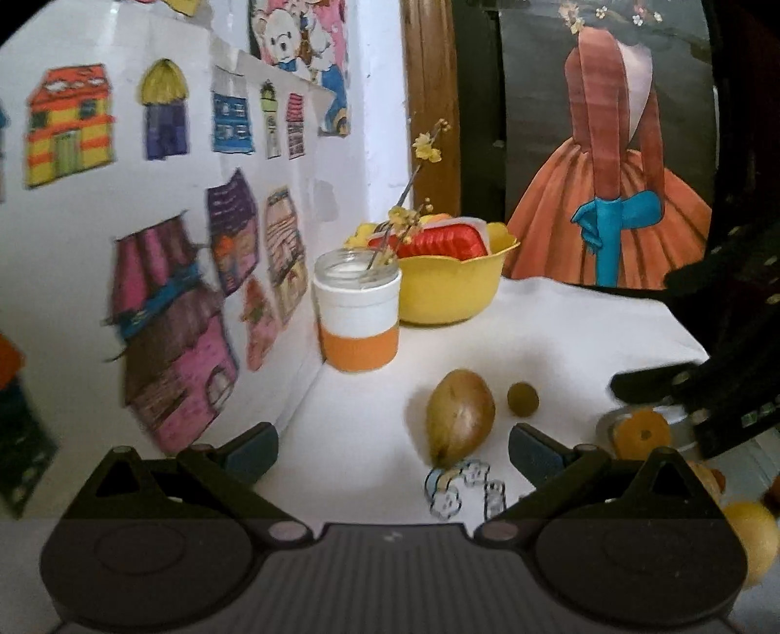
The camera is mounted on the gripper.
For my lab report, what is the width of the brown oval fruit seen at (461, 406)?
5.0 cm
Determine the physical width of the white-and-orange cup.
7.7 cm
I need to know which is nearer the camera, the brown oval fruit seen at (461, 406) or the white-and-orange cup.
the brown oval fruit
How far does the camera sit from the yellow bowl?
38.6 cm
What is the longest measurement of the white-and-orange cup?
12.3 cm
